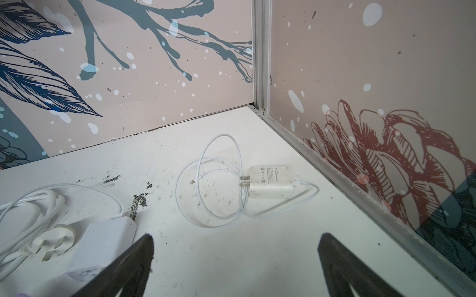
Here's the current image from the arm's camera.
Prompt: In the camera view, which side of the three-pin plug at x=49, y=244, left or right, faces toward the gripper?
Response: Right

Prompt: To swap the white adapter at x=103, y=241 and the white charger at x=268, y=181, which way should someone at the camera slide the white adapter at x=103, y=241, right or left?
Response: Right

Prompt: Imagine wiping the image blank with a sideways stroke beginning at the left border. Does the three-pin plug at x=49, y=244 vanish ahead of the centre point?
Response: Yes

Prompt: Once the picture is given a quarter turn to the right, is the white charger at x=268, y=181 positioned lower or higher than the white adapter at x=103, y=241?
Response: Lower

